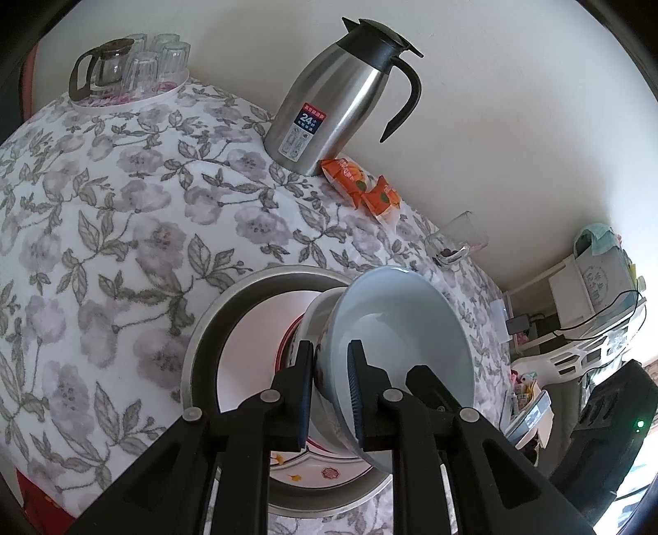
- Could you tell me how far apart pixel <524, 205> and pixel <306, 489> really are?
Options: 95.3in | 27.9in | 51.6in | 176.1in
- 27.9in
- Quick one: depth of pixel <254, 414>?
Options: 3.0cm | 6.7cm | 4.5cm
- 6.7cm
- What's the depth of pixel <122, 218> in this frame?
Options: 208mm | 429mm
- 208mm
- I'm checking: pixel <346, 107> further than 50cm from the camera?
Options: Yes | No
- No
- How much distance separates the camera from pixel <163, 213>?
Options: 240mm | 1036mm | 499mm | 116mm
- 240mm
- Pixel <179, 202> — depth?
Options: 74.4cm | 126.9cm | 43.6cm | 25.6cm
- 25.6cm
